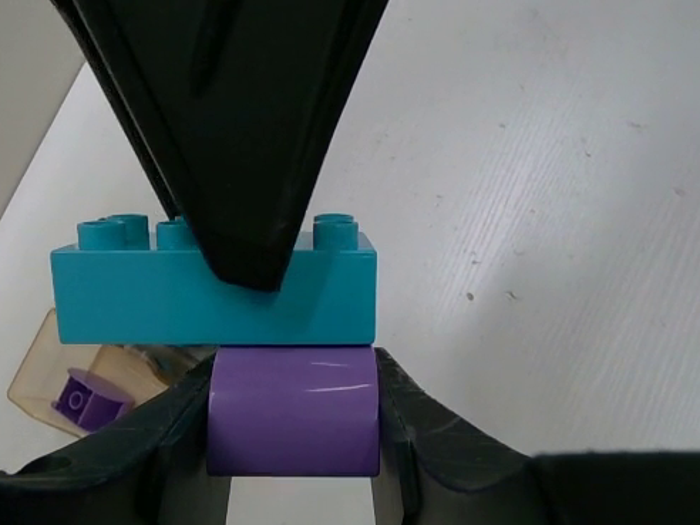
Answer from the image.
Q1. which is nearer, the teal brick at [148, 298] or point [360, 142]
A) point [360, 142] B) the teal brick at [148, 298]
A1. B)

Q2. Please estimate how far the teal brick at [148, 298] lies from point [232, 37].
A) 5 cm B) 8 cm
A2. A)

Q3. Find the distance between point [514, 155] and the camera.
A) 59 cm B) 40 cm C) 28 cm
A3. B)

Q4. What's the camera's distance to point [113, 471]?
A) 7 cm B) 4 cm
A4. A)

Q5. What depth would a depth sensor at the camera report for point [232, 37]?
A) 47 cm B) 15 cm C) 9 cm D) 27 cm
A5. C)

